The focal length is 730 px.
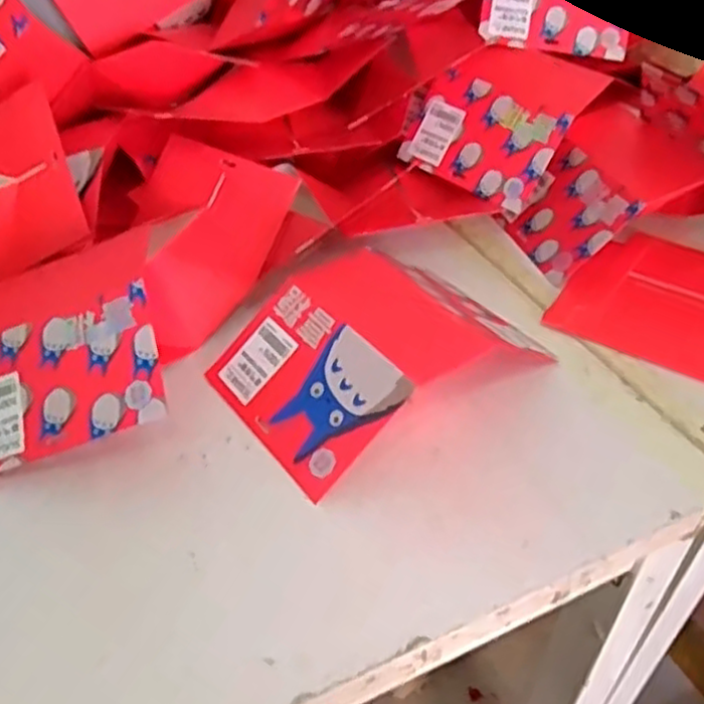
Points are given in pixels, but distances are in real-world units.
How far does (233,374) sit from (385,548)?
0.588 feet

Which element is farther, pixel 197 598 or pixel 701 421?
pixel 701 421

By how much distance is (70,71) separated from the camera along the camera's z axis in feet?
2.240

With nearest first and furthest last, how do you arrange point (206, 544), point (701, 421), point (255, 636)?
point (255, 636), point (206, 544), point (701, 421)

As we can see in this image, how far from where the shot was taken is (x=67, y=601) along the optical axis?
0.411m

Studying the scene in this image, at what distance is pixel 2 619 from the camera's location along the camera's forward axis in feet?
1.331

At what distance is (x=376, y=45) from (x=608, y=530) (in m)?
0.506

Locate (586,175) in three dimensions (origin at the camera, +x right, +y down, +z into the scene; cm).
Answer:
(21.4, -16.1, 66.2)

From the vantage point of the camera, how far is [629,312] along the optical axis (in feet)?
1.994

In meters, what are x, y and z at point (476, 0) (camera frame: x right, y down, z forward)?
(0.126, -0.358, 0.738)

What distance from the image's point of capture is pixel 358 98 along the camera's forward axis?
0.717 m

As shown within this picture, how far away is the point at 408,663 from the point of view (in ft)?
1.284

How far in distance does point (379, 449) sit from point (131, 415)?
0.164 metres

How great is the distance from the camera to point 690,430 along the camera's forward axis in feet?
1.671

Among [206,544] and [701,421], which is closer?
[206,544]

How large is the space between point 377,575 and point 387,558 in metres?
0.013

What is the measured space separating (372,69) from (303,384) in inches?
14.63

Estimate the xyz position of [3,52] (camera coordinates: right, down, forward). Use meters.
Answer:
(-0.314, -0.270, 0.655)

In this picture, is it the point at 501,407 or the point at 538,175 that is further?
the point at 538,175

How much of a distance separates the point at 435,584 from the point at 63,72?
57.1 centimetres

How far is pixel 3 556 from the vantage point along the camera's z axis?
0.432 meters

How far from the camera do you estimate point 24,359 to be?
491 millimetres

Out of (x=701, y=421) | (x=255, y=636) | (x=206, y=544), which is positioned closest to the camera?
(x=255, y=636)
